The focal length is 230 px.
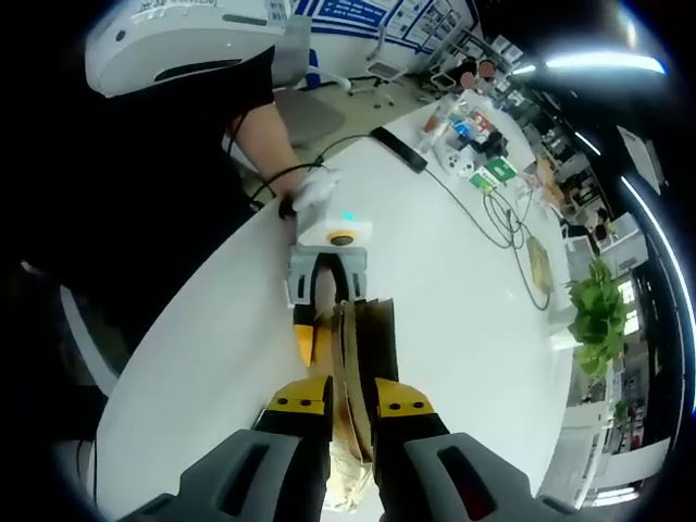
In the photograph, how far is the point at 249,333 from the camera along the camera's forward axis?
254 millimetres

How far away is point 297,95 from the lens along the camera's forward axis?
1.083 m

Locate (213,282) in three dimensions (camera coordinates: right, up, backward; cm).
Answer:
(-18.7, -1.8, -25.5)

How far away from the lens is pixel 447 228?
48.8cm

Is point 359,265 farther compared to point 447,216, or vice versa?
point 447,216

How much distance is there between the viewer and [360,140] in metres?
0.487

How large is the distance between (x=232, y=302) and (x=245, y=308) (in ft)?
0.061

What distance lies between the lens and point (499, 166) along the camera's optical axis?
53.8 cm

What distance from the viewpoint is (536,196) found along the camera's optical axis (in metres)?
0.924

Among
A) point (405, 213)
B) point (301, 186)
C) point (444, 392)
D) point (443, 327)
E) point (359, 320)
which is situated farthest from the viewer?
point (405, 213)

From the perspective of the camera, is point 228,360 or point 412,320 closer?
point 228,360

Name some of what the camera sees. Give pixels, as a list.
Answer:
- box (363, 349)

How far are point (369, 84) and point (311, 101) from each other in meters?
1.931

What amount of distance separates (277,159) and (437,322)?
371 mm

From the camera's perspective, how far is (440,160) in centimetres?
59.1

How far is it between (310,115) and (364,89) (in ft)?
6.050

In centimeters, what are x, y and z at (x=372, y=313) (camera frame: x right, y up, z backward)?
(0.9, -2.9, -14.9)

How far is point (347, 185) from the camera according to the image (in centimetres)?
41.2
